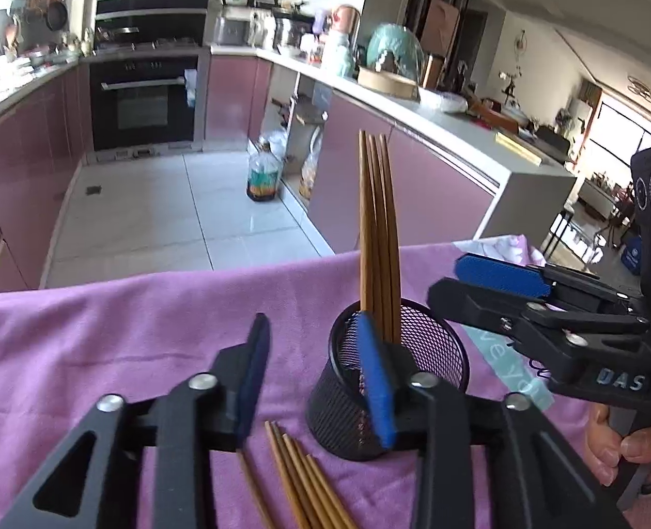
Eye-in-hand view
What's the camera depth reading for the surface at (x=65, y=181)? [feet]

4.5

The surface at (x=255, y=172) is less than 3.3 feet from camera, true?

No.

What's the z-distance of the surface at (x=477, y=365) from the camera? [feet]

1.0

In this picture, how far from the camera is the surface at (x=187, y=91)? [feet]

5.9

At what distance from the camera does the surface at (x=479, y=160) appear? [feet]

2.2

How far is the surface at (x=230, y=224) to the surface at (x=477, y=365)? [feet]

4.9

